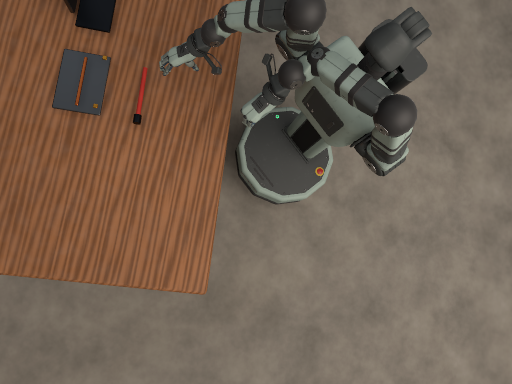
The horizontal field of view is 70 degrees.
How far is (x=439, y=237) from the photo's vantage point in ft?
7.55

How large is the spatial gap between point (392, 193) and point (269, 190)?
869 mm

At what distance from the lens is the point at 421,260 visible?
7.423ft

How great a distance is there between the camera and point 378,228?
2.24m

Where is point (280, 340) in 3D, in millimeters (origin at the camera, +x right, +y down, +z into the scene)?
(138, 839, 2066)

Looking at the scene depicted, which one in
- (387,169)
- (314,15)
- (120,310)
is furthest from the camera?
(120,310)

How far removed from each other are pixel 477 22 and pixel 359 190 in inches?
59.57

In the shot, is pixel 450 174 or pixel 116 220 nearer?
pixel 116 220

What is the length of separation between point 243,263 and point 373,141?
1.32m

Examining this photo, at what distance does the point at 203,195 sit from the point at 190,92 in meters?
0.38

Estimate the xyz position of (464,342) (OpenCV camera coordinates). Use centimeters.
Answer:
(127.6, 92.1, 223.9)

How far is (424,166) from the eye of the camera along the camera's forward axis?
2347mm

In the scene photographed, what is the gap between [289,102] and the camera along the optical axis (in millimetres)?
2256

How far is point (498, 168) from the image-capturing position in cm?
243.2

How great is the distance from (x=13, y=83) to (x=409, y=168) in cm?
211.4

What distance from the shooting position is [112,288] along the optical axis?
1.96m

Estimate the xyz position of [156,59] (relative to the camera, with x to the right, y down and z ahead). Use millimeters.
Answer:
(-364, -484, 1338)

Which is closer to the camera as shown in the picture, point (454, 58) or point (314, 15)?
point (314, 15)

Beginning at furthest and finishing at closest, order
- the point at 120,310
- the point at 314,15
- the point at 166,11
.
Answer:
the point at 120,310 → the point at 166,11 → the point at 314,15

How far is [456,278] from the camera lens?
7.495ft

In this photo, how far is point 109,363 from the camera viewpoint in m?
1.91

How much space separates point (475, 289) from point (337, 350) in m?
0.97

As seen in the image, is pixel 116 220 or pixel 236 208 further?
pixel 236 208
